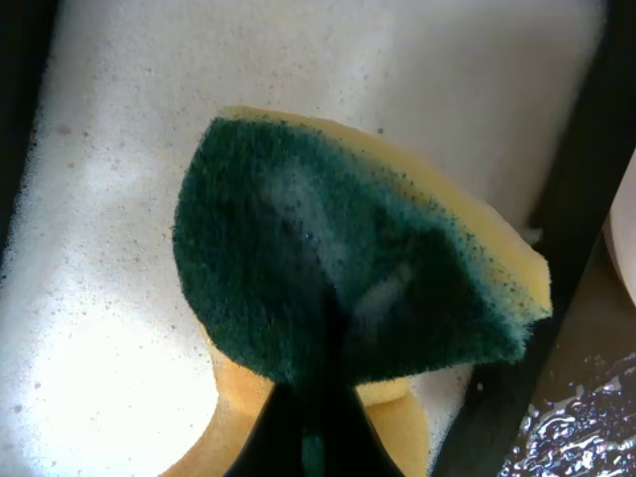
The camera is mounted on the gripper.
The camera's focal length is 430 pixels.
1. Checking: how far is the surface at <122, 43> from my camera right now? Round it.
About 0.15 m
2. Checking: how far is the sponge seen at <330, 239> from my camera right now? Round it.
About 0.08 m
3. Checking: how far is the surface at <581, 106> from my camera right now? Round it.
About 0.15 m
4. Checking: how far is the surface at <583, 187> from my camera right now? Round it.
About 0.15 m
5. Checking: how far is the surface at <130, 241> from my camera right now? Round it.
About 0.15 m
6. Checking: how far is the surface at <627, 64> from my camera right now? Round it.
About 0.15 m
